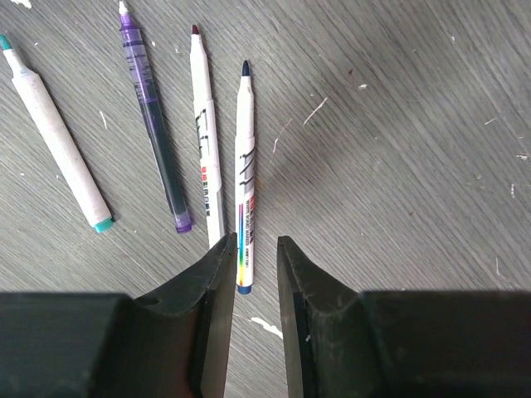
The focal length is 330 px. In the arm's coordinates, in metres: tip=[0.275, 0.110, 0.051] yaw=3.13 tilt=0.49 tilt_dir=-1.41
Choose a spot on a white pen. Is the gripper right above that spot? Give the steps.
White pen: at (244, 144)
Where the gripper would land: (264, 206)
Error right in the image ≈ -0.009 m
Error up in the image ≈ 0.038 m
Image right, in the arm's axes = (cos(yaw), sin(yaw)) = (cos(3.13), sin(3.13)) = (-1.000, 0.012)
Image up, in the arm's axes = (-sin(yaw), cos(yaw)) = (-0.012, -1.000)
Move = error right × image right + error up × image up = -0.009 × (-1.000, 0.012) + 0.038 × (-0.012, -1.000) = (0.009, -0.038) m
New position = tip + move = (0.275, 0.110) + (0.009, -0.038) = (0.284, 0.072) m
Distance to move = √(0.009² + (-0.038)²) = 0.039 m
Lined up (within 0.02 m)? 0.039 ≥ 0.02, so no
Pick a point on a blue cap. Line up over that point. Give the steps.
Blue cap: at (242, 289)
Where the gripper would land: (264, 206)
Error right in the image ≈ -0.012 m
Error up in the image ≈ -0.055 m
Image right, in the arm's axes = (cos(yaw), sin(yaw)) = (cos(3.13), sin(3.13)) = (-1.000, 0.012)
Image up, in the arm's axes = (-sin(yaw), cos(yaw)) = (-0.012, -1.000)
Move = error right × image right + error up × image up = -0.012 × (-1.000, 0.012) + (-0.055) × (-0.012, -1.000) = (0.013, 0.055) m
New position = tip + move = (0.275, 0.110) + (0.013, 0.055) = (0.288, 0.165) m
Distance to move = √(0.013² + 0.055²) = 0.057 m
Lined up already (within 0.02 m)? 0.057 ≥ 0.02, so no
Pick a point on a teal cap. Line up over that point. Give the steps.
Teal cap: at (105, 224)
Where the gripper would land: (264, 206)
Error right in the image ≈ -0.097 m
Error up in the image ≈ -0.014 m
Image right, in the arm's axes = (cos(yaw), sin(yaw)) = (cos(3.13), sin(3.13)) = (-1.000, 0.012)
Image up, in the arm's axes = (-sin(yaw), cos(yaw)) = (-0.012, -1.000)
Move = error right × image right + error up × image up = -0.097 × (-1.000, 0.012) + (-0.014) × (-0.012, -1.000) = (0.097, 0.013) m
New position = tip + move = (0.275, 0.110) + (0.097, 0.013) = (0.372, 0.123) m
Distance to move = √(0.097² + 0.013²) = 0.098 m
Lined up already (within 0.02 m)? 0.098 ≥ 0.02, so no
